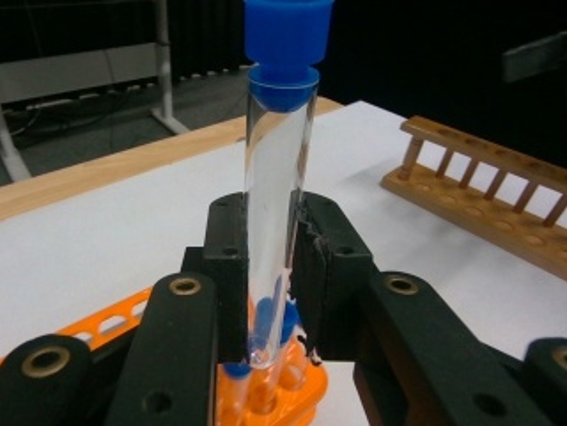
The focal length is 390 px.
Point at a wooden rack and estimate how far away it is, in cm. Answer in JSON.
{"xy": [560, 249], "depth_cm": 37.7}
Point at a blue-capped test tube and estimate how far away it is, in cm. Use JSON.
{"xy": [287, 23], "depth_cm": 5.9}
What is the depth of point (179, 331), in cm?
6.1
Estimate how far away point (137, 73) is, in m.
1.82
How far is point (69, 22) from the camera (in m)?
1.76
